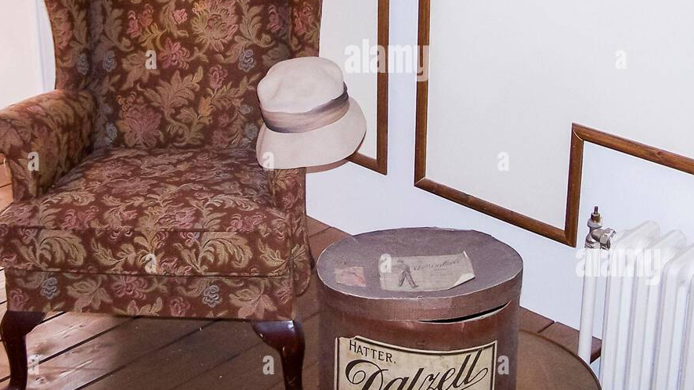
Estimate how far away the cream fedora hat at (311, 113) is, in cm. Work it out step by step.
Opposite edges: (311, 56), (311, 169)
True size ≈ 23.5 cm
Apparent size = 169 − 56 = 113 px
Focal length ≈ 1010 px
Distance = focal length × true size / apparent size = 1010 × 23.5 / 113 = 210.0 cm
